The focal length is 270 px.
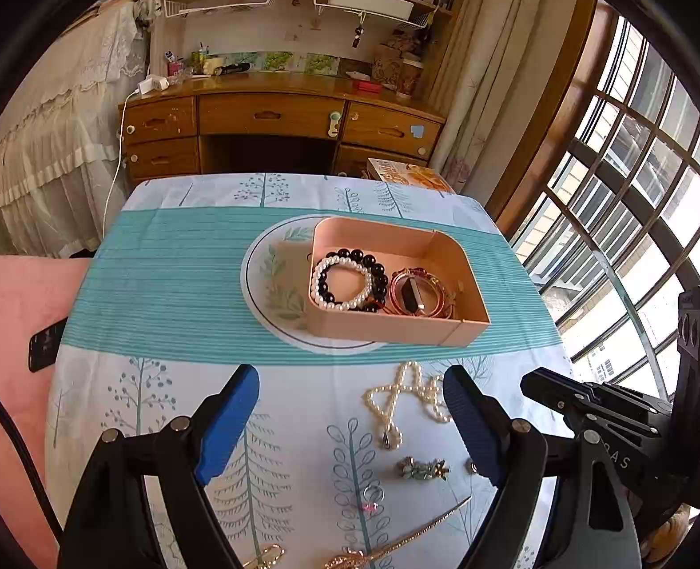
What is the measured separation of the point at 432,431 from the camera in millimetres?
211

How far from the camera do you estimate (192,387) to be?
7.62 inches

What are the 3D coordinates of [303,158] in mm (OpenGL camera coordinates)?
(-173, 478, -943)

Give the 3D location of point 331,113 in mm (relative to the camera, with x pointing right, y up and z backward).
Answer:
(-59, 550, -754)

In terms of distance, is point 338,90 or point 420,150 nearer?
point 338,90

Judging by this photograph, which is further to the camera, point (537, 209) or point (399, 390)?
point (537, 209)

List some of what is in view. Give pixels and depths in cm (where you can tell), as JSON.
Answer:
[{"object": "phone", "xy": [45, 344]}, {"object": "red-gold bangle", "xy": [414, 293]}, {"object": "pearl necklace", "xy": [394, 395]}, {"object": "gold clip", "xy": [267, 556]}, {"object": "ring", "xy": [372, 493]}, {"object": "desk", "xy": [278, 115], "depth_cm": 74.1}]

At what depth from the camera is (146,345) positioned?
203 mm

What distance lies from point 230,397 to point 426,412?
192 mm

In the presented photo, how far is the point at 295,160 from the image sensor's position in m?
0.954

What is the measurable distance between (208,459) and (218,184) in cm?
42.0

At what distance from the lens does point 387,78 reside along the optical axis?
0.950m

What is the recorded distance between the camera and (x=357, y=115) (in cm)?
76.5

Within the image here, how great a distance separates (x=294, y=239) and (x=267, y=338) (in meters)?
0.137

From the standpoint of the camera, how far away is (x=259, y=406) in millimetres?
199

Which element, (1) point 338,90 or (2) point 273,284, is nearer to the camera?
(2) point 273,284

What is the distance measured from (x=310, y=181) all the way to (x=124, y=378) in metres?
0.384

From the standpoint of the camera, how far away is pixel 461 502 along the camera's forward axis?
0.552 feet
